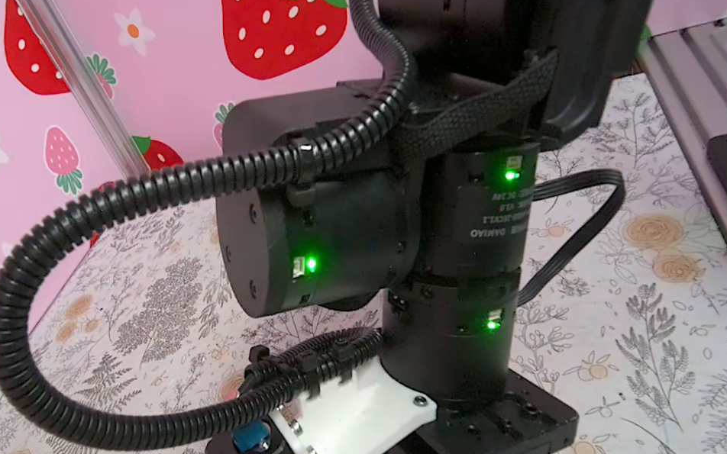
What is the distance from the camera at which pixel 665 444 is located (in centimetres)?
32.9

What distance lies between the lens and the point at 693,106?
55.5 cm

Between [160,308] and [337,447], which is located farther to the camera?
[160,308]

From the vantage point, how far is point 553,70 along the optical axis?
170 mm

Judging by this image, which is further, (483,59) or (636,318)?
(636,318)

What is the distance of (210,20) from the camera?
2.275ft

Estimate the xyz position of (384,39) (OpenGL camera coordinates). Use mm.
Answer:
(5, 61, -191)

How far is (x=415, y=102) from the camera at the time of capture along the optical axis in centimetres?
17.8

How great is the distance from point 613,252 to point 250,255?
1.186 feet

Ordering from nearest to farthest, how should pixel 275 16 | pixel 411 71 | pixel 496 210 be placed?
pixel 411 71
pixel 496 210
pixel 275 16

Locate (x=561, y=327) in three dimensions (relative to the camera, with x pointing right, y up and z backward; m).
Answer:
(0.139, -0.071, -0.406)

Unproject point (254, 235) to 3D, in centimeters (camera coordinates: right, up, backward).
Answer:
(-3.7, -0.3, -16.3)

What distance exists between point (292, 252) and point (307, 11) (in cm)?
58.3

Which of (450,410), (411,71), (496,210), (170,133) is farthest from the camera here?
(170,133)

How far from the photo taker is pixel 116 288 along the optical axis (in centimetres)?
60.2

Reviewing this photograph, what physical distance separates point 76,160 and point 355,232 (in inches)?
28.79

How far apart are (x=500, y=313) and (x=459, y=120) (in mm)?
84

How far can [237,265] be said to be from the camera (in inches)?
7.18

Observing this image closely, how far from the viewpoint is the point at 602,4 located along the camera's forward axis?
16.6 centimetres

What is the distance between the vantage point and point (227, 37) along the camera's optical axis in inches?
27.73

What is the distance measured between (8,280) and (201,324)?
416mm

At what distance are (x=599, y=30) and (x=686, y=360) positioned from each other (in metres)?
0.273
